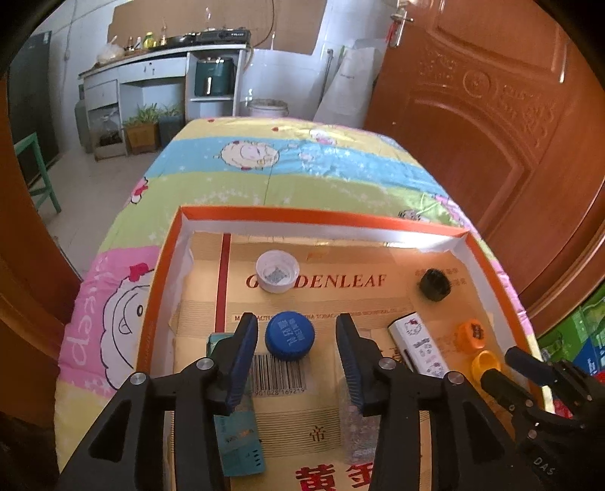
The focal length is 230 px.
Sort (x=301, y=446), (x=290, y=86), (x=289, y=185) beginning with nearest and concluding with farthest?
1. (x=301, y=446)
2. (x=289, y=185)
3. (x=290, y=86)

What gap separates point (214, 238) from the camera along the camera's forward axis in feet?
0.594

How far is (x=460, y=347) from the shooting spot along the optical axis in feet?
0.500

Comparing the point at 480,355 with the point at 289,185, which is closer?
the point at 480,355

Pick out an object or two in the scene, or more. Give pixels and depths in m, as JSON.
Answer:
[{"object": "cartoon-print quilt", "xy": [264, 162], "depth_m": 0.294}, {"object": "blue bottle cap", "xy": [289, 335], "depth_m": 0.130}, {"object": "white cap", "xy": [276, 272], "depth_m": 0.162}, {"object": "teal carton", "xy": [236, 434], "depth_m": 0.086}]

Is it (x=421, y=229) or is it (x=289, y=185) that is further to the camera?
(x=289, y=185)

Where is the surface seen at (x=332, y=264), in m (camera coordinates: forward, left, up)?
(0.189, -0.028, -0.005)

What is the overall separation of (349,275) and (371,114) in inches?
34.90

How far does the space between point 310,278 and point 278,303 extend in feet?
0.108

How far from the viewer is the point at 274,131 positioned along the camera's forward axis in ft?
1.258

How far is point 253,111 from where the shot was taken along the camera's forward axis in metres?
1.347

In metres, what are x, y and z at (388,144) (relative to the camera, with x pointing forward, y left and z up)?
(0.467, -0.209, 0.266)

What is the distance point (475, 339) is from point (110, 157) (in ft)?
6.837

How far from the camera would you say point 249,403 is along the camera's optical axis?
3.98 inches

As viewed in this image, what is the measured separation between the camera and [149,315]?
0.107 metres

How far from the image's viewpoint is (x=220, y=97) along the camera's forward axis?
1214 mm

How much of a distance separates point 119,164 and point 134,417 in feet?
5.884

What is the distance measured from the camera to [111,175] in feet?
3.548
